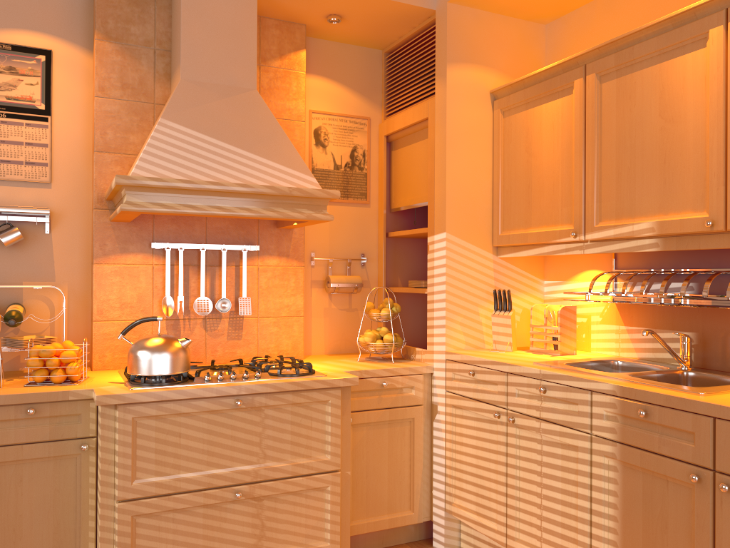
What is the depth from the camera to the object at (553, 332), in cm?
292.9
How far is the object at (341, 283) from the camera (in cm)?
342.8
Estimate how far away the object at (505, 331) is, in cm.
299.7
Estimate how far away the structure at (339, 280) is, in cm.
343.9
